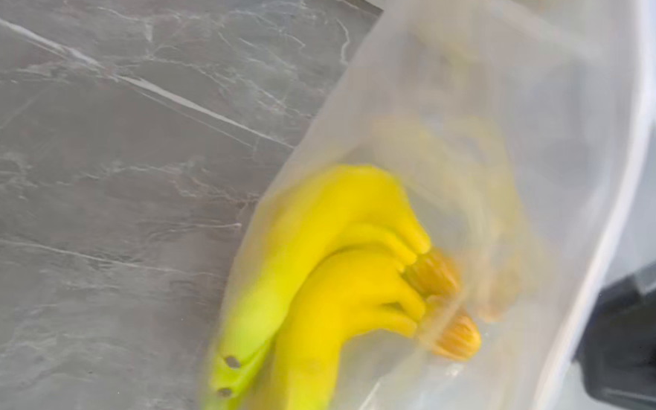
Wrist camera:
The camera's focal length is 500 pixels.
pixel (170, 305) z distance from camera (m): 0.350
pixel (268, 335) z distance from camera (m): 0.260
pixel (189, 406) z distance from camera (m): 0.332
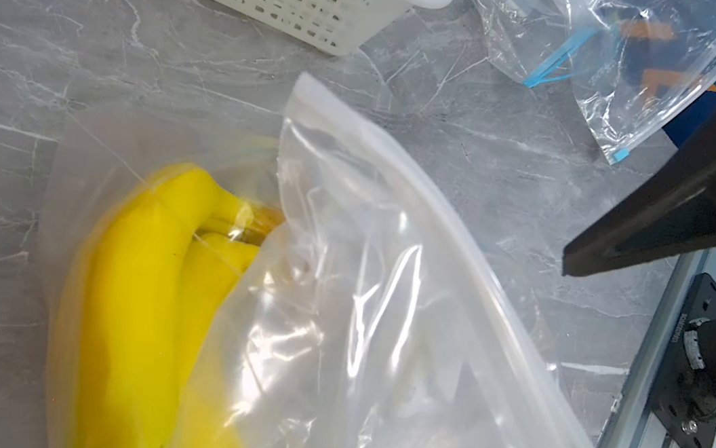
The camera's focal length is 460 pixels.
pixel (689, 219) z distance from camera (m): 0.161
pixel (466, 56) z distance from camera (m): 0.482
pixel (273, 68) z distance from camera (m): 0.356
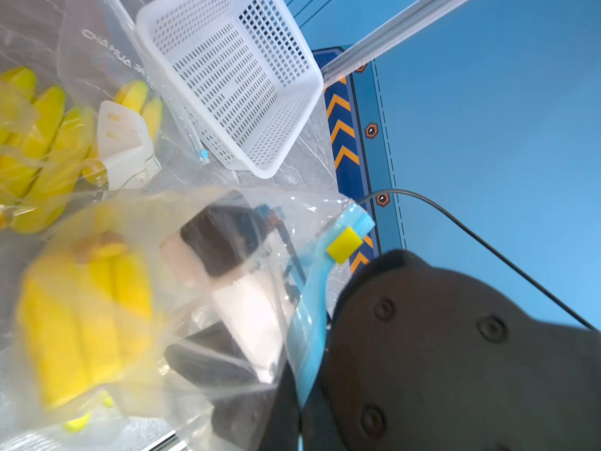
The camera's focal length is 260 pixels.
pixel (350, 94) z distance from camera (m): 0.832
pixel (485, 238) z distance from camera (m): 0.624
pixel (227, 138) z distance from camera (m): 0.390
